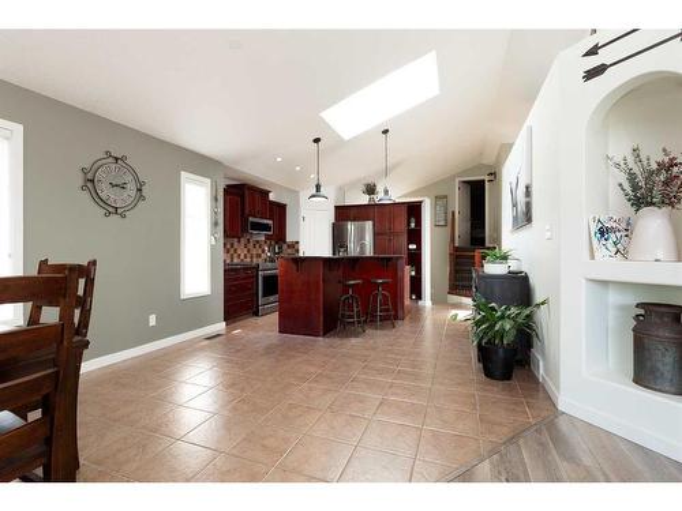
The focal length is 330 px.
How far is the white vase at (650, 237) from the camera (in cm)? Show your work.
Endpoints: (653, 206), (653, 261)
True span ~ 31.4 cm
Apparent span = 261 - 206 = 55 px
Depth = focal length * true span / apparent span = 330 * 31.4 / 55 = 188.4 cm
